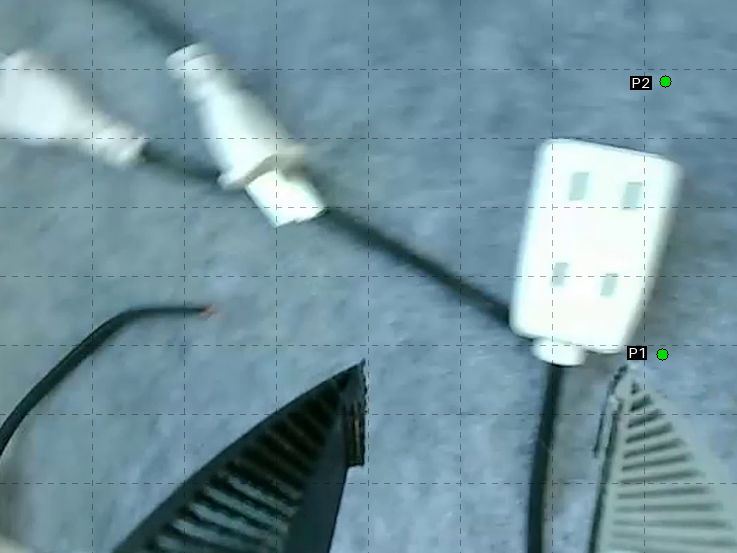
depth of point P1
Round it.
0.17 metres
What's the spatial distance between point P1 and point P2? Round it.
0.07 metres
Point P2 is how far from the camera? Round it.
0.15 metres
